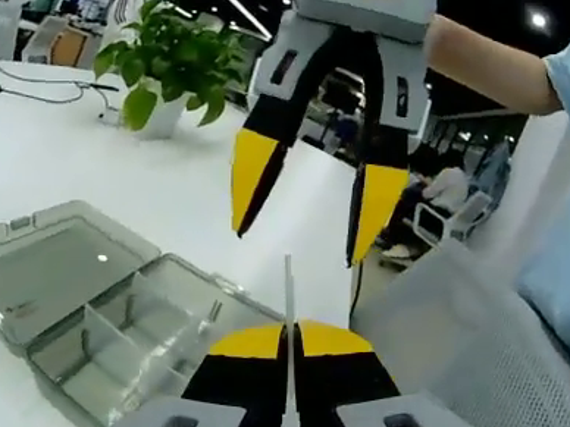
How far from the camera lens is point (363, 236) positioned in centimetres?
13.4

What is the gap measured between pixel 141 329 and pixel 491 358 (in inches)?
11.36

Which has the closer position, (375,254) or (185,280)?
(185,280)

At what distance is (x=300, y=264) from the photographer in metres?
0.446

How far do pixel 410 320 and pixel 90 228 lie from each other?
33.8cm

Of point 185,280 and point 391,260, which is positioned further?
point 391,260

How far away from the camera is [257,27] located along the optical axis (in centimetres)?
478.1

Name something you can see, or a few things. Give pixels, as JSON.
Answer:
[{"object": "thin clear divider", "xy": [288, 295]}]

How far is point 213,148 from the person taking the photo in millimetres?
786

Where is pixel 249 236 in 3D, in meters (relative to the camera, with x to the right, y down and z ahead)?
(-0.052, 0.035, 0.451)

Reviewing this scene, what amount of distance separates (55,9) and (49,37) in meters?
1.022

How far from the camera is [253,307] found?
0.244m

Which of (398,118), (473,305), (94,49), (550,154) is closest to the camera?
(398,118)

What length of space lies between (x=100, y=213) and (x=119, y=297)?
0.111 meters

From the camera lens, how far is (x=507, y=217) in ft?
6.966

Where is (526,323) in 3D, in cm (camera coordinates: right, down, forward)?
(19.8, 9.7, 18.7)

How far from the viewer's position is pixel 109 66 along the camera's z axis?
19.57 inches

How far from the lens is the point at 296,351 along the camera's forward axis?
0.097 metres
